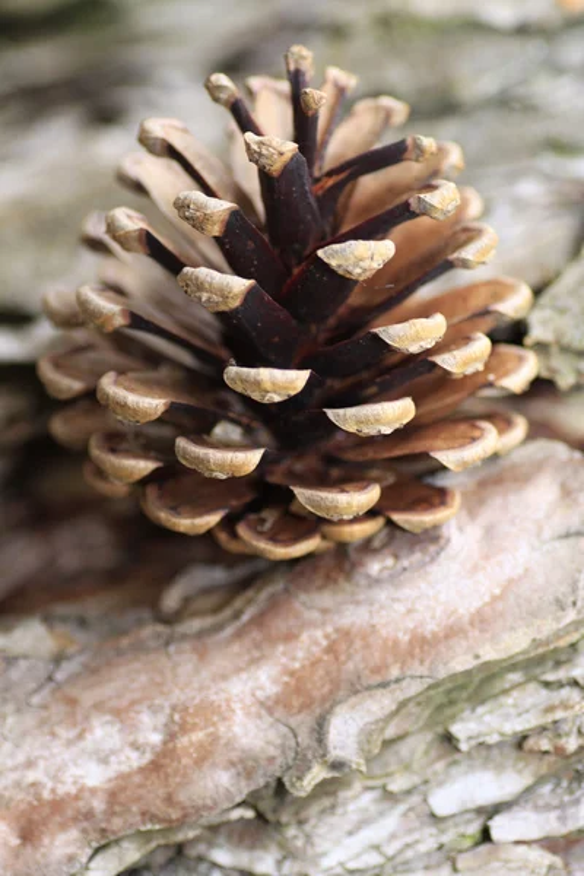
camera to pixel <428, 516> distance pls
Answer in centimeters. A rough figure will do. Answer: 13 cm
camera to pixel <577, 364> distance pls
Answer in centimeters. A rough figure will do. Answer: 15 cm
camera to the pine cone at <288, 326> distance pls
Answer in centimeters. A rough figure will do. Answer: 13 cm
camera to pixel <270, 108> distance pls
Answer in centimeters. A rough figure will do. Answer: 14 cm
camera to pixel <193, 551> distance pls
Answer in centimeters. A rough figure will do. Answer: 16 cm
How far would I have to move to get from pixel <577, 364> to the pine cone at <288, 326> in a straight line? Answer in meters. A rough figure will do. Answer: 0.04 m
